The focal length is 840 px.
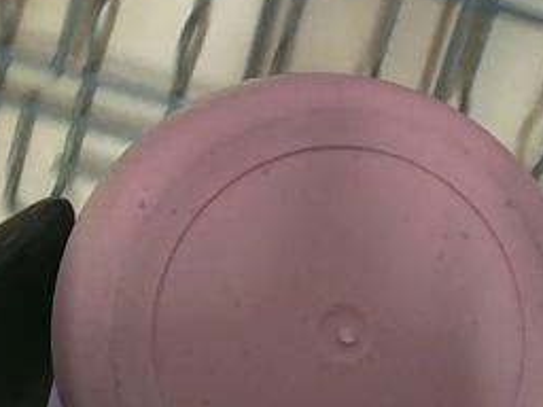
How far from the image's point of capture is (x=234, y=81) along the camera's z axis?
0.265 m

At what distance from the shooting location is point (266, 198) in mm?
105

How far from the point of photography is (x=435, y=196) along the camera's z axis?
0.345 feet

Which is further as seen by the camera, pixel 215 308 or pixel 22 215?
pixel 22 215

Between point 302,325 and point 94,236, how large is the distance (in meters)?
0.028

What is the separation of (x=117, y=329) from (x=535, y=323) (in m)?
0.050

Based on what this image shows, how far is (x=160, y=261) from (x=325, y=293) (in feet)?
0.067

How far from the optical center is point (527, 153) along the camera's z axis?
26.2cm

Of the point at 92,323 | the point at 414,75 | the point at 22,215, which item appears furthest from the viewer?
the point at 414,75

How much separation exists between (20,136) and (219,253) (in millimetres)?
188

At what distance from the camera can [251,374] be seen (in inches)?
4.03

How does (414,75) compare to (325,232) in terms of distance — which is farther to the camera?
(414,75)

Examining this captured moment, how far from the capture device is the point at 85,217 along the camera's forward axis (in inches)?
4.27

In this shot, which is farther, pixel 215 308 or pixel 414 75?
pixel 414 75

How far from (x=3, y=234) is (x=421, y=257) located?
0.064 m

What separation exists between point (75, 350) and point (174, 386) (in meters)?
0.013

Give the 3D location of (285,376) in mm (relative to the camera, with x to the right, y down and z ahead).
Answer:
(2, 20, 103)

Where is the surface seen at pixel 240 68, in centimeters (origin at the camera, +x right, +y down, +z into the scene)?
(-1.0, -4.3, 26.4)

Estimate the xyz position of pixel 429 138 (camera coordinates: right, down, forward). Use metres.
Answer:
(0.020, -0.008, 0.106)

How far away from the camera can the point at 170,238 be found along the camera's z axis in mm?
103

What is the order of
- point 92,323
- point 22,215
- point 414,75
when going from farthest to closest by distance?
1. point 414,75
2. point 22,215
3. point 92,323

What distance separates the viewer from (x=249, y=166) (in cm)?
10.4

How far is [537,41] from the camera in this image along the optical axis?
0.253 m
